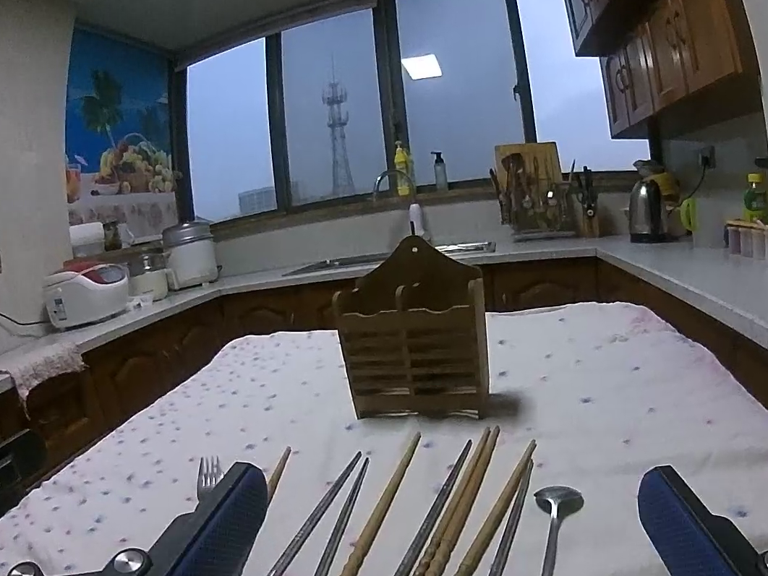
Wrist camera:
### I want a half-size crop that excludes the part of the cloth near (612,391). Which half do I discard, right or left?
right

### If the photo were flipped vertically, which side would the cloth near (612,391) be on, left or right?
right

